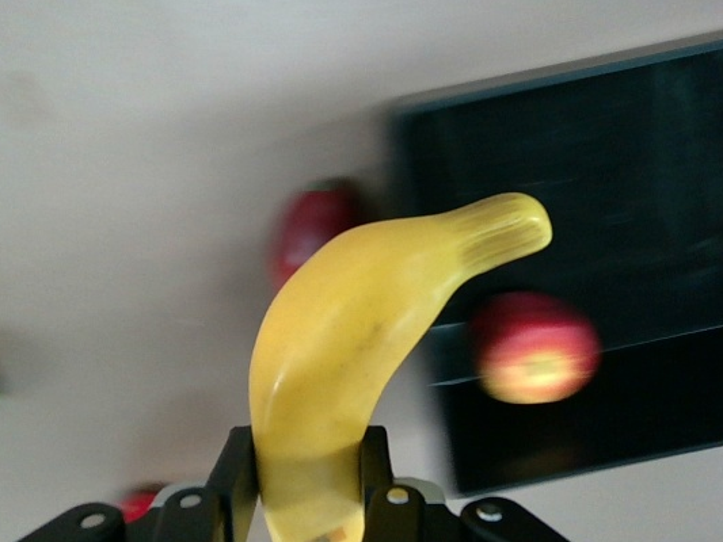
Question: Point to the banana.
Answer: column 365, row 321

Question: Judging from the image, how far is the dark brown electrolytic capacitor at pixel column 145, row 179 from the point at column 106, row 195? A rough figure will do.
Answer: The camera can't see the dark brown electrolytic capacitor from here.

